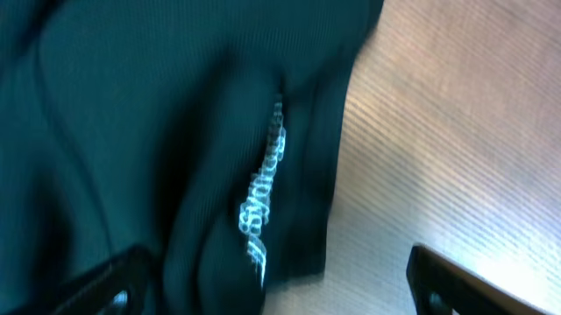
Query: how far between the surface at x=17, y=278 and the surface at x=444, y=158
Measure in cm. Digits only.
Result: 18.8
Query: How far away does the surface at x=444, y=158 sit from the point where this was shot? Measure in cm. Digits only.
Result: 12.3
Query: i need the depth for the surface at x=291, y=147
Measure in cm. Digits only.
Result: 11.5
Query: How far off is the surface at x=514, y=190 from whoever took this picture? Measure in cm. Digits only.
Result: 12.6
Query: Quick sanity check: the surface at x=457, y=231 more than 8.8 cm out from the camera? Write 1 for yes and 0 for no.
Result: 1
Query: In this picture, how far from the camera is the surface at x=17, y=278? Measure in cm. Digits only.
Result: 11.8
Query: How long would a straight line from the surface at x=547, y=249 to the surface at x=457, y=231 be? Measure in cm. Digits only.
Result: 4.5
